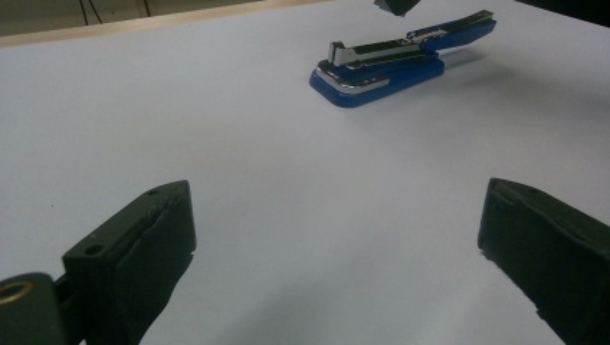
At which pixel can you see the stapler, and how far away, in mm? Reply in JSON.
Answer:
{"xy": [377, 66], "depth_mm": 269}

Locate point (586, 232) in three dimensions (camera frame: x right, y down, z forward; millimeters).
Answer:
(57, 12, 63)

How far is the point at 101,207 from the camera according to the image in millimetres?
170

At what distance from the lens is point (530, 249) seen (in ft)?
0.239

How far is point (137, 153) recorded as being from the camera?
202 mm

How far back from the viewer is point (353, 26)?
38.5 cm

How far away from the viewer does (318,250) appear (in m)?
0.161

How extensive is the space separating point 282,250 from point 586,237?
0.399 ft

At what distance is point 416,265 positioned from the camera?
158mm

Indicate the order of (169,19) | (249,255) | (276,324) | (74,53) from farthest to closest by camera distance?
(169,19), (74,53), (249,255), (276,324)

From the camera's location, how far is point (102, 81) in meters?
0.260

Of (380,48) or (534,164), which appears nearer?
(534,164)

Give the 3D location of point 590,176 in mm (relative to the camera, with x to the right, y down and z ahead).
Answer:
(200, 2, 217)

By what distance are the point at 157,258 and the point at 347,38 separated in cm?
34.4

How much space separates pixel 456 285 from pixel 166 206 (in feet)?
0.459

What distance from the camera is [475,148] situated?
0.753 feet

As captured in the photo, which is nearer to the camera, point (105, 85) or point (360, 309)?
point (360, 309)

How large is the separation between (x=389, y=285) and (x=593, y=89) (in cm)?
32.3
